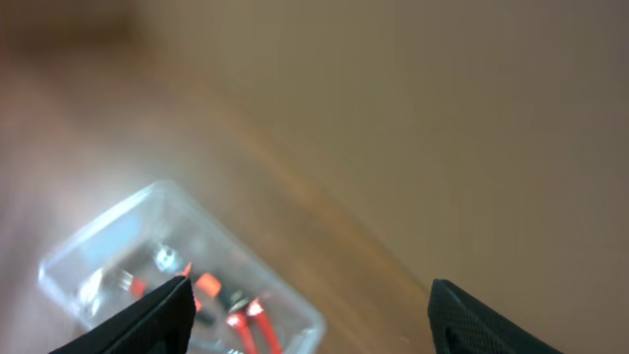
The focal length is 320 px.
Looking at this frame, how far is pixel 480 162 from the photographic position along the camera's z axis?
43.6cm

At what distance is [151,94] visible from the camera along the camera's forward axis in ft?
2.41

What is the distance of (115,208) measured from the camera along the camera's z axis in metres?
0.55

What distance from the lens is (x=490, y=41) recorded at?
364 mm

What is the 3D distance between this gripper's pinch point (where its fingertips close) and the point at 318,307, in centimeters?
49.5

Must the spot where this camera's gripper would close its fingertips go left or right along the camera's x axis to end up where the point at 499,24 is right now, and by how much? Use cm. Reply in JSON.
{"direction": "right", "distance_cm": 21.0}

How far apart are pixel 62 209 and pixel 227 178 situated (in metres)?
0.28

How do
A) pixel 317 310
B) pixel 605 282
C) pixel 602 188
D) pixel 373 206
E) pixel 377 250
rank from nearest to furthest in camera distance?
pixel 602 188 < pixel 605 282 < pixel 317 310 < pixel 373 206 < pixel 377 250

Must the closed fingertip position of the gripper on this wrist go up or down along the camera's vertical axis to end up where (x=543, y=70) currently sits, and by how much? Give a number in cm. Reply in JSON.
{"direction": "up", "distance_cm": 15.0}

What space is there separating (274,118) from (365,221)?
28.0 cm

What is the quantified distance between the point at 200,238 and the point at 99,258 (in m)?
0.15

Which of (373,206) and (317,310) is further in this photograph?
(373,206)

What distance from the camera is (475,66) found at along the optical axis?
0.39 m

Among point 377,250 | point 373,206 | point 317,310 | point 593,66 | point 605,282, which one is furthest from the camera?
point 377,250

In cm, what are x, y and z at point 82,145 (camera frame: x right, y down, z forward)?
(-43.7, -5.9, 60.2)

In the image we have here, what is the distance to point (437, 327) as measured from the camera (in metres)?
0.09

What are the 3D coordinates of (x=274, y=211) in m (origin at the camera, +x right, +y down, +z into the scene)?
(-0.074, 0.072, 0.642)

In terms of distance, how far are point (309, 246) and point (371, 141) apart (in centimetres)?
23.6

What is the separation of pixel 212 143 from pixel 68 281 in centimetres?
35.8

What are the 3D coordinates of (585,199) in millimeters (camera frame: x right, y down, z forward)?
(327, 28, 377)

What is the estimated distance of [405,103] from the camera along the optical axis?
1.525ft

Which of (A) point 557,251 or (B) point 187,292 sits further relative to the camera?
(A) point 557,251

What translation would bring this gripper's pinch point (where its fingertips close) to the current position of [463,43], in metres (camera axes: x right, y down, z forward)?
(0.184, -0.194, 0.288)

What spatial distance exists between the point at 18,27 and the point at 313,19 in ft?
2.25

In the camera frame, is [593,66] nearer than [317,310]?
Yes

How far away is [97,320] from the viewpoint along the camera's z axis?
0.44 metres

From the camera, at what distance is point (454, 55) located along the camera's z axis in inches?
15.52
